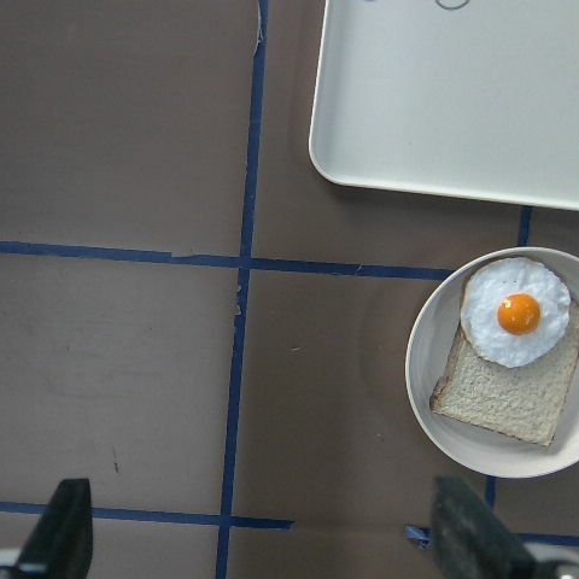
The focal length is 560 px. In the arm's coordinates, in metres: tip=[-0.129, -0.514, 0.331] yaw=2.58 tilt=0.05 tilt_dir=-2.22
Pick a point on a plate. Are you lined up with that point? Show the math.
Plate: pixel (490, 452)
Where the gripper would land: (229, 333)
Offset right in the image ≈ 0.225 m
Offset up in the image ≈ -0.110 m
Image right, in the arm's axes = (cos(yaw), sin(yaw)) = (cos(2.58), sin(2.58)) = (-0.846, 0.533)
Image up, in the arm's axes = (-sin(yaw), cos(yaw)) = (-0.533, -0.846)
Move = offset right · image right + offset up · image up = 0.225 · (-0.846, 0.533) + (-0.110) · (-0.533, -0.846) = (-0.132, 0.213) m
New position = tip + move = (-0.129, -0.514) + (-0.132, 0.213) = (-0.261, -0.301) m
Distance to move = √((-0.132)² + 0.213²) = 0.251 m
Lined up (within 0.02 m)? 0.251 ≥ 0.02, so no
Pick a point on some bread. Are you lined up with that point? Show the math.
Bread: pixel (516, 403)
Where the gripper would land: (229, 333)
Offset right in the image ≈ 0.245 m
Offset up in the image ≈ -0.065 m
Image right, in the arm's axes = (cos(yaw), sin(yaw)) = (cos(2.58), sin(2.58)) = (-0.846, 0.533)
Image up, in the arm's axes = (-sin(yaw), cos(yaw)) = (-0.533, -0.846)
Move = offset right · image right + offset up · image up = 0.245 · (-0.846, 0.533) + (-0.065) · (-0.533, -0.846) = (-0.173, 0.186) m
New position = tip + move = (-0.129, -0.514) + (-0.173, 0.186) = (-0.302, -0.328) m
Distance to move = √((-0.173)² + 0.186²) = 0.254 m
Lined up (within 0.02 m)? 0.254 ≥ 0.02, so no
